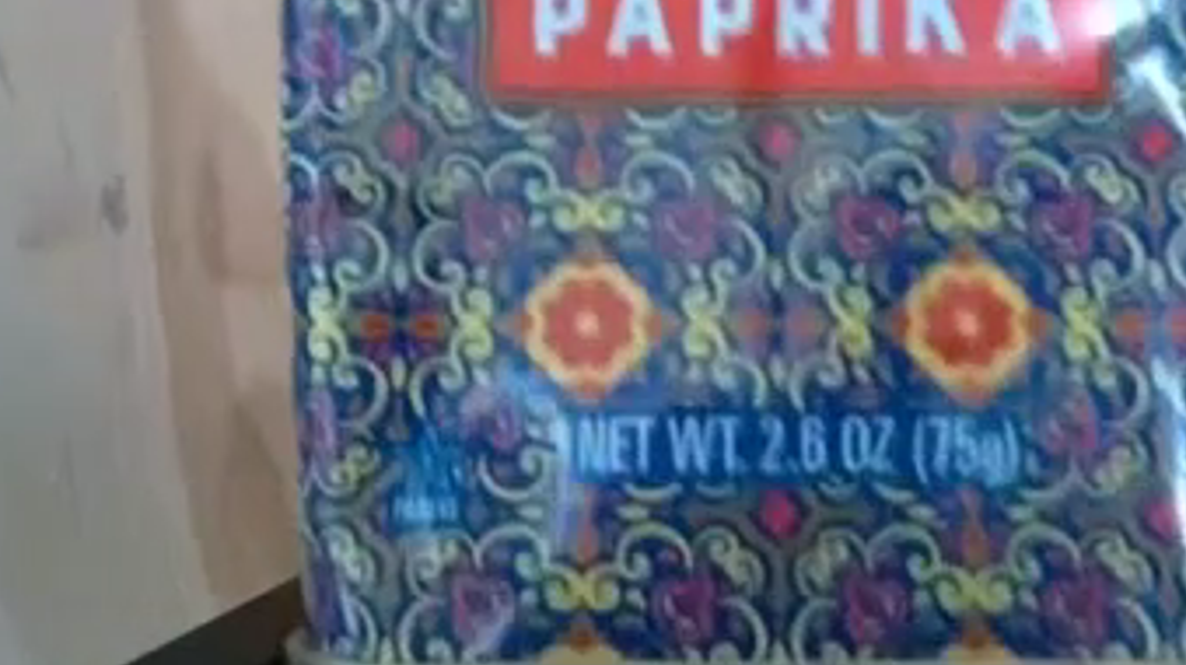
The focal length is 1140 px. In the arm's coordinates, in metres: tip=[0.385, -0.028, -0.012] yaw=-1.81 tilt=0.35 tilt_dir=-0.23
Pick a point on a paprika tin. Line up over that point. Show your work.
Paprika tin: at (792, 211)
Spot straight below the gripper: (782, 593)
Offset right in the image: about -0.002 m
Offset up in the image: about 0.029 m
Image right, in the arm's axes = (cos(yaw), sin(yaw)) = (cos(-1.81), sin(-1.81)) = (-0.237, -0.972)
Image up, in the arm's axes = (-sin(yaw), cos(yaw)) = (0.972, -0.237)
Move = offset right * image right + offset up * image up = -0.002 * (-0.237, -0.972) + 0.029 * (0.972, -0.237) = (0.029, -0.005) m
Goal = tip + move = (0.385, -0.028) + (0.029, -0.005) = (0.414, -0.033) m
Distance to move = sqrt(0.029^2 + (-0.005)^2) = 0.029 m
Lined up before the move (within 0.02 m)? 0.029 >= 0.02, so no
